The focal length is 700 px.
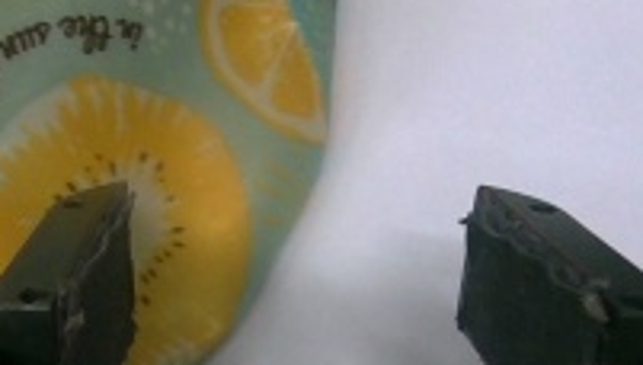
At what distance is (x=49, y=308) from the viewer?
0.06 meters

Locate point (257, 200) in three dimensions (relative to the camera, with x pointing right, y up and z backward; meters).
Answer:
(-0.011, -0.003, -0.119)

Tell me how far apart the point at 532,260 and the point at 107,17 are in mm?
68

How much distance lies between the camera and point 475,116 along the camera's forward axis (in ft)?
0.54

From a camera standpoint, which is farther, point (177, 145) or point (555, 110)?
point (555, 110)

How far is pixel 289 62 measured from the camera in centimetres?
12.6

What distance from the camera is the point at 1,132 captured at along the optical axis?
0.09m

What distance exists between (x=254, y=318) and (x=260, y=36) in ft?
0.17

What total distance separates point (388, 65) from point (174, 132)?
0.08m

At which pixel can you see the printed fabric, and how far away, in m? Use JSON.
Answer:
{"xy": [81, 145], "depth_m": 0.101}

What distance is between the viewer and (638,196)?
155 mm

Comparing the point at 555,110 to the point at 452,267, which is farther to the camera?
the point at 555,110

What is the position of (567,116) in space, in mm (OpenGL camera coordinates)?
(55, 15, -167)

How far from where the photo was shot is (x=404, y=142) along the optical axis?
0.518ft

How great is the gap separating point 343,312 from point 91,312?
6.8 cm

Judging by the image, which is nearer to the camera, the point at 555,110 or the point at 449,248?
the point at 449,248

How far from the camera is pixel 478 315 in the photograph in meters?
0.10

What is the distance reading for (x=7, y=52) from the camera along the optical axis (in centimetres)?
9.4
